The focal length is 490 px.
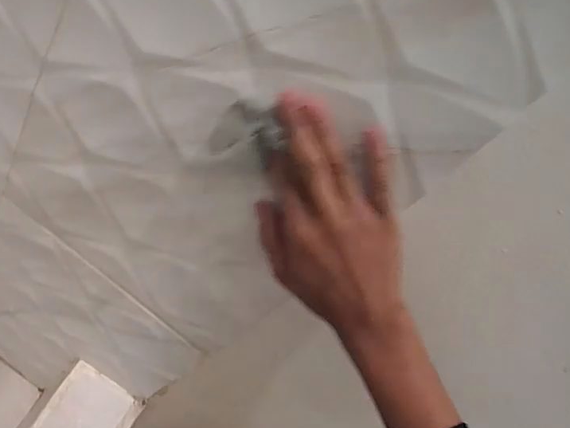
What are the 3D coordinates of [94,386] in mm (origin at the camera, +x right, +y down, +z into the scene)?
(-257, 236, 606)

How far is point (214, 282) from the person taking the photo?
0.472m

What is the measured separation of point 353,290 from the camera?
1.122ft

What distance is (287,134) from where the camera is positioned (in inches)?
13.29

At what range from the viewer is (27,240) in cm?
51.2

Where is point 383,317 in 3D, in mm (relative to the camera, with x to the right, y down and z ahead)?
(73, 69, 343)

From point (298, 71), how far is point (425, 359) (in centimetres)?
21.6

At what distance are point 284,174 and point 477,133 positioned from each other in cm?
14.2

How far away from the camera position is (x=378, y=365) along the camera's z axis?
1.106 ft

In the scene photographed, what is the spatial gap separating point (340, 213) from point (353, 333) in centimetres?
8.5

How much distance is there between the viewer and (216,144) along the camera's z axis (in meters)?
0.360

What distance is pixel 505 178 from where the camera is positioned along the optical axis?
334mm

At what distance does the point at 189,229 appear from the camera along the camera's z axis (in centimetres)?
44.2

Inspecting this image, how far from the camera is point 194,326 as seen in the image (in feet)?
1.687

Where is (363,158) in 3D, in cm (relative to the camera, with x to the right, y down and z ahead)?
(5.6, -3.9, 34.0)

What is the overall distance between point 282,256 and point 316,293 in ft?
0.122
